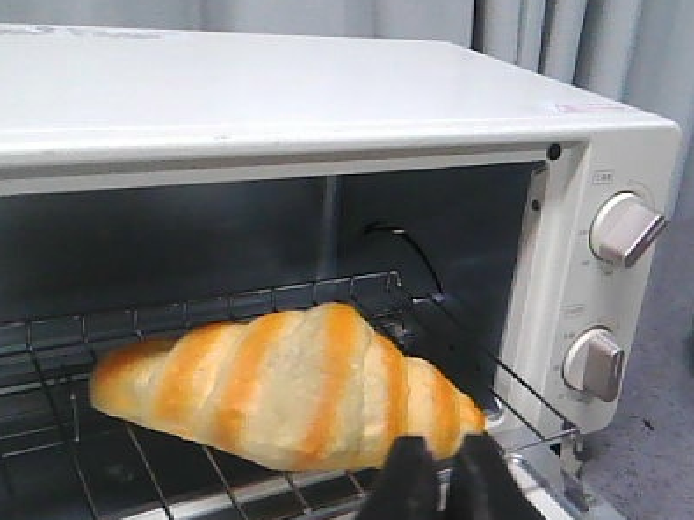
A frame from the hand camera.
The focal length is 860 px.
the bread near (296,390) camera depth (mm): 324
the bread near (296,390) real-world length (mm): 147
the bread near (296,390) grip opening (mm): 64
